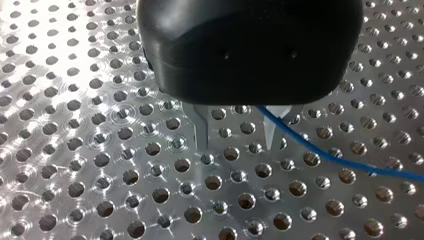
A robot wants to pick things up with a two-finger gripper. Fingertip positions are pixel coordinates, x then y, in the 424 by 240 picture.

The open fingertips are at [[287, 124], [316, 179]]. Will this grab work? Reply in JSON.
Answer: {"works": true}

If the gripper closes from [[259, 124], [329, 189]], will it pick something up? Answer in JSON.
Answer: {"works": true}

